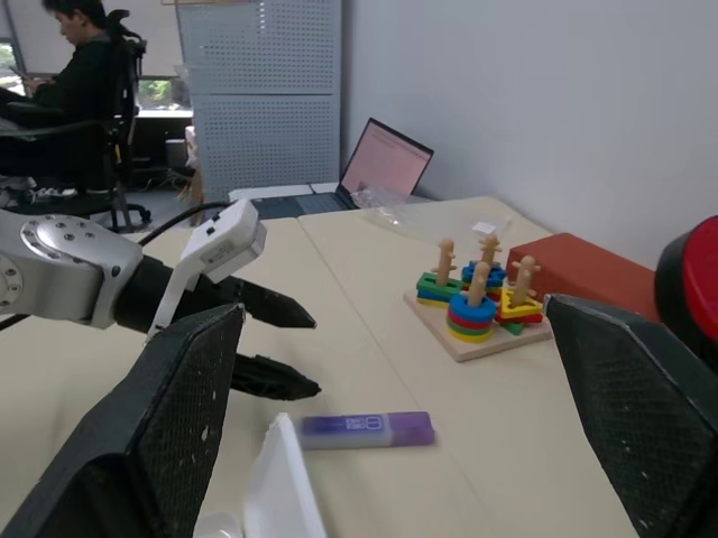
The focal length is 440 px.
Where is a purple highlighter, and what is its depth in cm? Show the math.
Position in the image: (395, 428)
Edges: (365, 415), (366, 447)
Size in pixels = √((366 − 365)² + (447 − 415)²) = 32 px
Actual size ≈ 2.5 cm
Depth = focal length × actual size / size in pixels = 440 × 2.5 / 32 = 34.4 cm
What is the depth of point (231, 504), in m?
0.302
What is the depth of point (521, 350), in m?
0.480
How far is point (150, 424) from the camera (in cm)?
6.1
